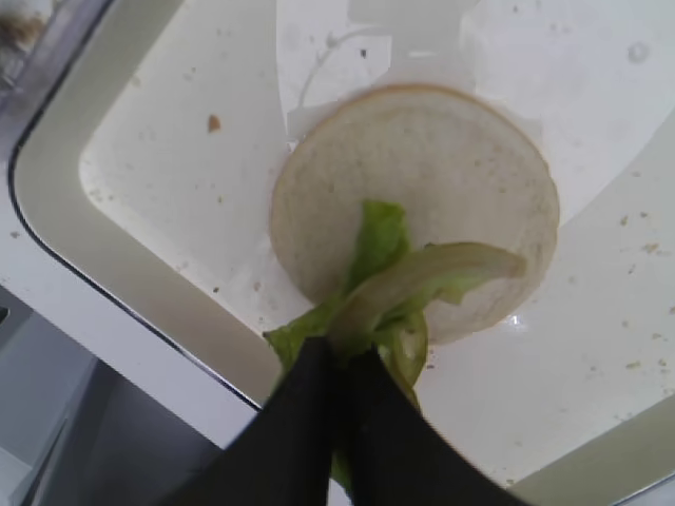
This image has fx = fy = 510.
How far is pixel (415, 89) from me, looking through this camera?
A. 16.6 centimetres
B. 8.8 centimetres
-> A. 16.6 centimetres
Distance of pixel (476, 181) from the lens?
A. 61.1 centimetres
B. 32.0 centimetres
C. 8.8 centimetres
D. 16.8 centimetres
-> D. 16.8 centimetres
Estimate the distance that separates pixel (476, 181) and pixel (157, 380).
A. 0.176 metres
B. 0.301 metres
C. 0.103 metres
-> A. 0.176 metres
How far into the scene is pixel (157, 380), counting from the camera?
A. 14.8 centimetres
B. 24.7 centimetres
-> B. 24.7 centimetres
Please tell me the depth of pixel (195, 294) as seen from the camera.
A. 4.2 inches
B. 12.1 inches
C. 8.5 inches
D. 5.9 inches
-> C. 8.5 inches
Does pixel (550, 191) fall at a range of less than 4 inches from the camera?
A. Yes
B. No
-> B. No
